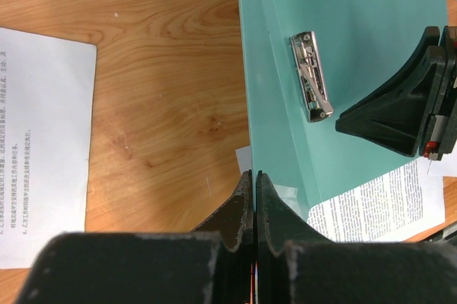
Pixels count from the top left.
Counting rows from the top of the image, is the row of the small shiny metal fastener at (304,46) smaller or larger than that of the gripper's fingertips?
smaller
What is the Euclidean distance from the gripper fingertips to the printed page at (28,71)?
~0.226 meters
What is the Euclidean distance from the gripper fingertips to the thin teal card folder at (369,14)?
~0.281 meters
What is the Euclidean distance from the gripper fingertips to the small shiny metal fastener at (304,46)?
~0.207 meters
